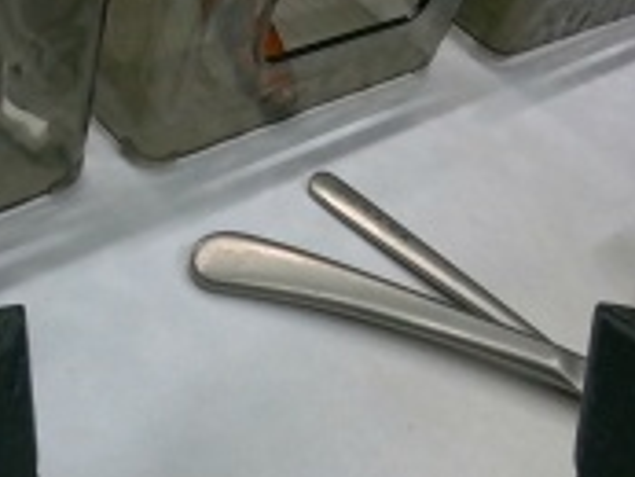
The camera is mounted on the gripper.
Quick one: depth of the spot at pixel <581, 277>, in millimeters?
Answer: 279 millimeters
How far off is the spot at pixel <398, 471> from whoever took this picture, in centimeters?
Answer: 20 centimeters
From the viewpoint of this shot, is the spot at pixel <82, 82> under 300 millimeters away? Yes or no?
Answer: yes
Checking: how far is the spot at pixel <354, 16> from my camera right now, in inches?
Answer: 14 inches
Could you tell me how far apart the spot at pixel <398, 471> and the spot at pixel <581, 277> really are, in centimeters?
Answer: 11 centimeters
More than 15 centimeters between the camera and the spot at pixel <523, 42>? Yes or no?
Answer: yes
